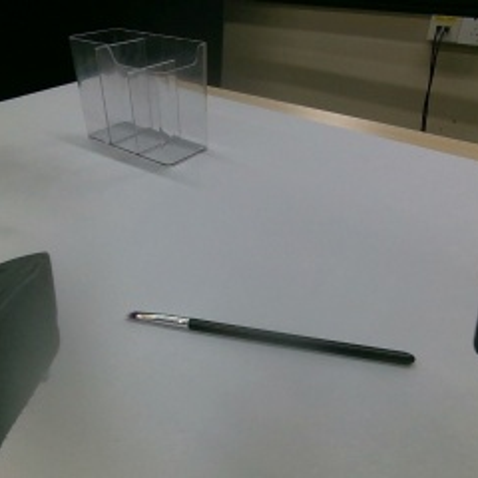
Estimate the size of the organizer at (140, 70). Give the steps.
True size ≈ 12.6 cm
Edges: (138, 32), (138, 154)
Size in the image = 154 − 32 = 122 px
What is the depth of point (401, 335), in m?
0.231
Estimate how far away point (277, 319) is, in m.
0.242
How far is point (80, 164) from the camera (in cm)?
41.0
